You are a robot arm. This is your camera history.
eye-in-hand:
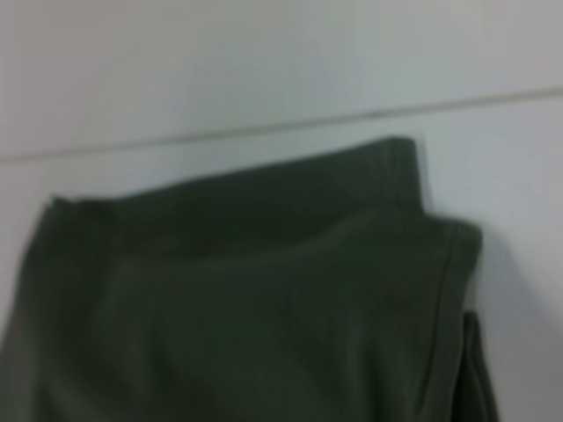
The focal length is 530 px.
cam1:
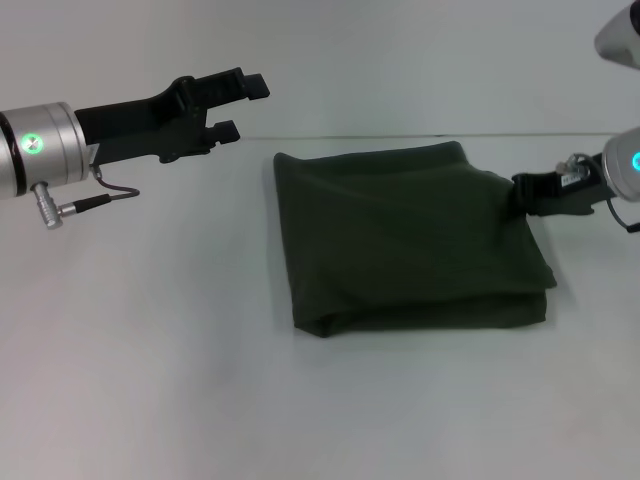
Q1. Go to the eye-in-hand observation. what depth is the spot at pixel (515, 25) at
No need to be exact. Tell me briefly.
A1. 31 centimeters from the camera.

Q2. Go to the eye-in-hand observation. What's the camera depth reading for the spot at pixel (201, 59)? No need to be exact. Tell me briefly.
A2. I'd estimate 40 centimeters.

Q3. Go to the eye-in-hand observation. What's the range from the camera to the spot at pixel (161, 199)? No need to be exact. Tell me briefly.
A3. Roughly 35 centimeters.

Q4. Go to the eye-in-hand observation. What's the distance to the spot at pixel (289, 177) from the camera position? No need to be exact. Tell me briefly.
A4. 32 centimeters.

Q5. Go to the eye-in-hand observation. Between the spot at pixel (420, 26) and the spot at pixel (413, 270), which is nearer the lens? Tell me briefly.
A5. The spot at pixel (413, 270), I think.

